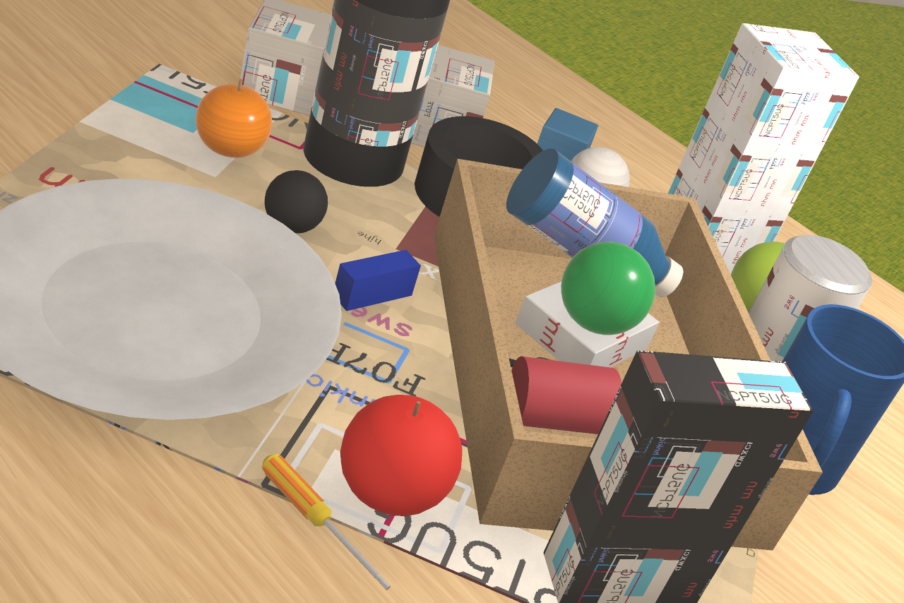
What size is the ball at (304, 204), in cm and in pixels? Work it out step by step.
Physical size ~ 4.7 cm
Edge pixels: (271, 182), (324, 217)
Size in the image = sqrt((324 - 271)**2 + (217 - 182)**2) = 64 px
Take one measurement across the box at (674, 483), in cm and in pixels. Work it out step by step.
Physical size ~ 9.9 cm
Edge pixels: (592, 445), (748, 517)
Size in the image = sqrt((748 - 592)**2 + (517 - 445)**2) = 172 px
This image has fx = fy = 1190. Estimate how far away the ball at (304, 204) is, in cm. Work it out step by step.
Depth = focal length * physical size / size in the image = 1190 * 4.7 / 64 = 87.4 cm
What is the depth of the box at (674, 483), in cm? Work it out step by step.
Depth = focal length * physical size / size in the image = 1190 * 9.9 / 172 = 68.5 cm
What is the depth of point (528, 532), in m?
0.73
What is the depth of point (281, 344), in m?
0.80
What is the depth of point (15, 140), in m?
0.92
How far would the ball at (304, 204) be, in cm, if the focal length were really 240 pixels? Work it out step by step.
Depth = focal length * physical size / size in the image = 240 * 4.7 / 64 = 17.6 cm
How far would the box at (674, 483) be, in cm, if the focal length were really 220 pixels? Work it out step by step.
Depth = focal length * physical size / size in the image = 220 * 9.9 / 172 = 12.7 cm
